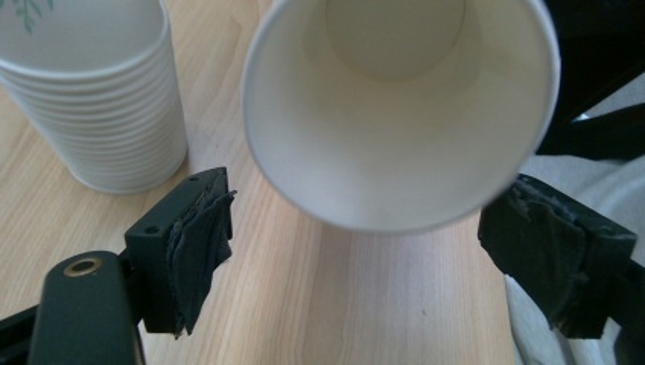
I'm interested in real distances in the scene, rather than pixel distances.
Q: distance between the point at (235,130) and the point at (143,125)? 8.5 cm
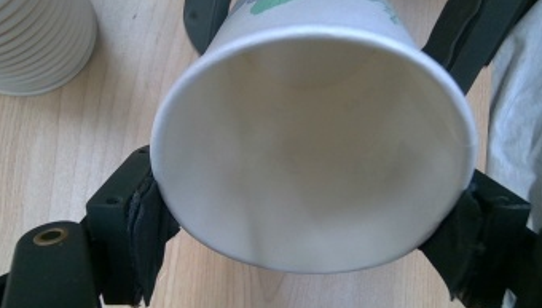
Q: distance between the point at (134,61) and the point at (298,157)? 11.4 cm
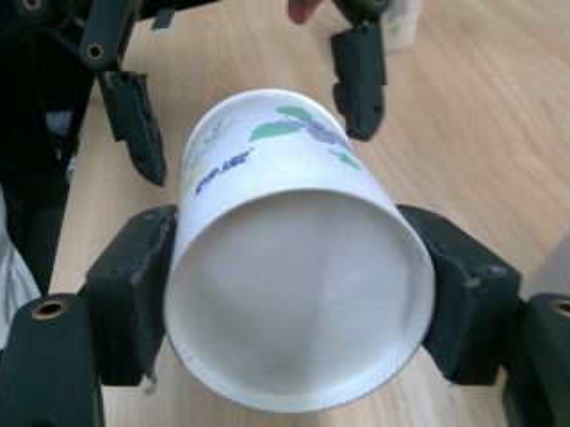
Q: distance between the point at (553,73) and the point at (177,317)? 33.7 cm
